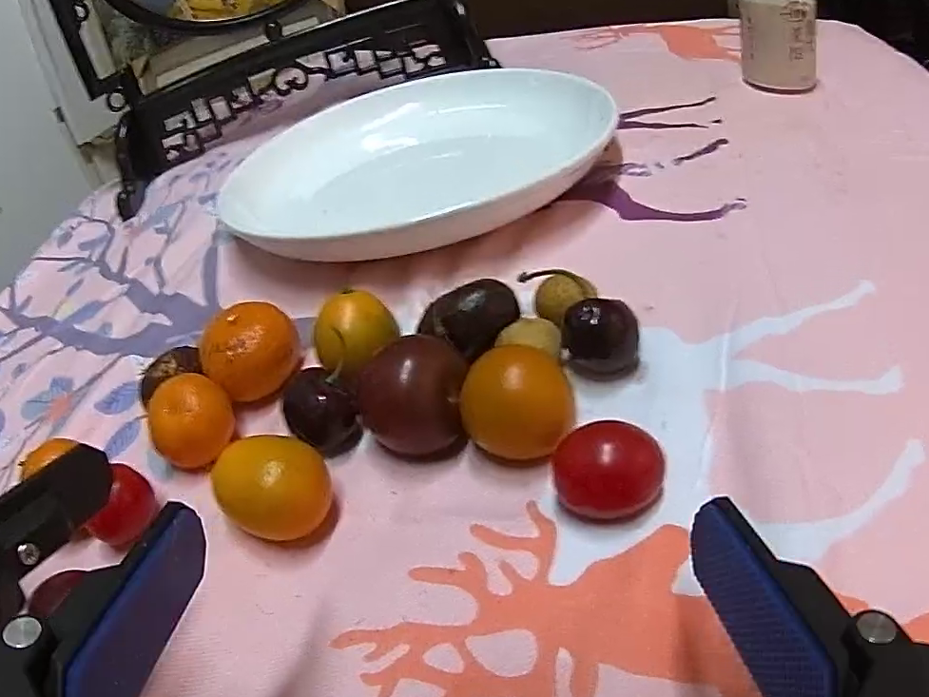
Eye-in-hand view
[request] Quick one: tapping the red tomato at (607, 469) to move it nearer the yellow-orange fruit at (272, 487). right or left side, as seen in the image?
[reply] right
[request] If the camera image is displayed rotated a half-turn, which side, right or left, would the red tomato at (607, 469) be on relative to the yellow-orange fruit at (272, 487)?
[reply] left
